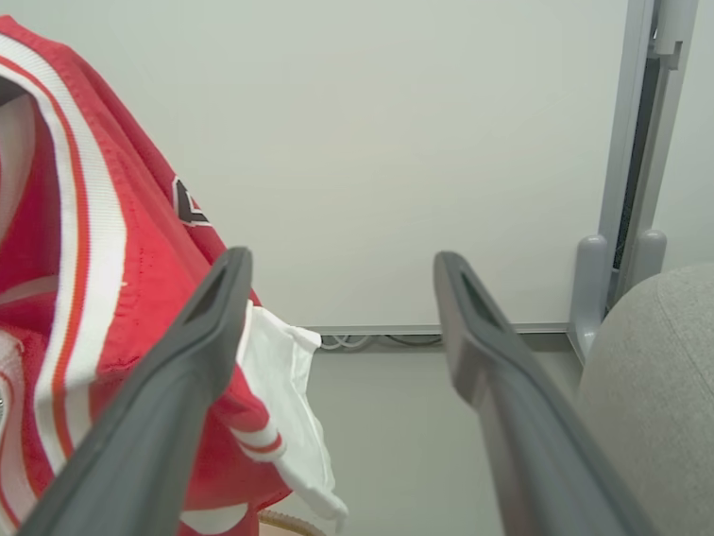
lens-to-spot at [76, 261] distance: 12.2 cm
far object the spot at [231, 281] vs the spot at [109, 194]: the spot at [109, 194]
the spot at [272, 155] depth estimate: 65.4 cm
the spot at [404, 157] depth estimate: 63.7 cm
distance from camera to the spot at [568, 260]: 69.8 cm
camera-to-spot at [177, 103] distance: 62.6 cm
